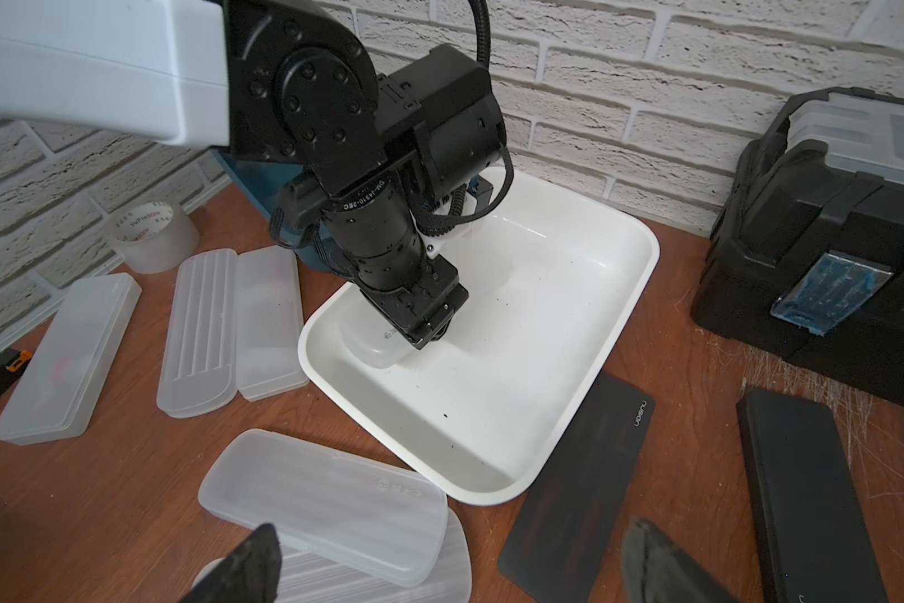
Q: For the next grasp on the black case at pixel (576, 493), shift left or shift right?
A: right
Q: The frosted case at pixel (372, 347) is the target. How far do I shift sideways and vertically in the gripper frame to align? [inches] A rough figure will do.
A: left 3 in, down 4 in
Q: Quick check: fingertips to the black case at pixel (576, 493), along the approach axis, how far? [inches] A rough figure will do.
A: 7 in
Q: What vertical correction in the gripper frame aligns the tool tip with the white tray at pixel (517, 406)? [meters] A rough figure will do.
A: down 0.15 m
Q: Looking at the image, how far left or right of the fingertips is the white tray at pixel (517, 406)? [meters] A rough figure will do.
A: right 0.06 m
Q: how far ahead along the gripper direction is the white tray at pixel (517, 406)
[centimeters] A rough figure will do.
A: 25 cm
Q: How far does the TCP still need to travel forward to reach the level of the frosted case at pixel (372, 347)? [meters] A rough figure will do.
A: 0.28 m
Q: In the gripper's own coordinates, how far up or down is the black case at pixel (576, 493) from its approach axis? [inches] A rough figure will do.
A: down 7 in
